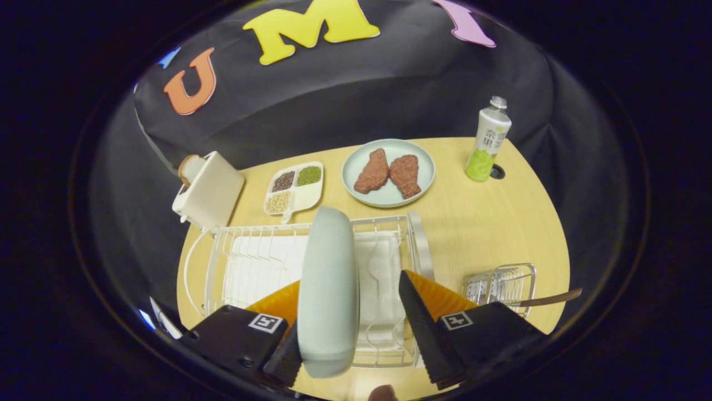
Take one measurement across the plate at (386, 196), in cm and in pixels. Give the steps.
Actual size ≈ 20.9 cm
Opposite edges: (342, 173), (434, 173)
Size in pixels = 434 - 342 = 92 px
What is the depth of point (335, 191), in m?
0.401
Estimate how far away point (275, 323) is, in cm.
5.9
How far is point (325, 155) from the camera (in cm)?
51.2
